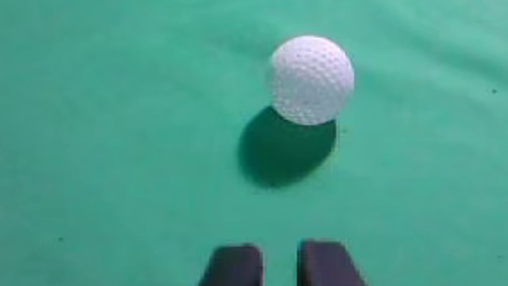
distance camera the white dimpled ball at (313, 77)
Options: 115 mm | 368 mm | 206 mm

368 mm

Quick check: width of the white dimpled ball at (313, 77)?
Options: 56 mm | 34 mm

34 mm

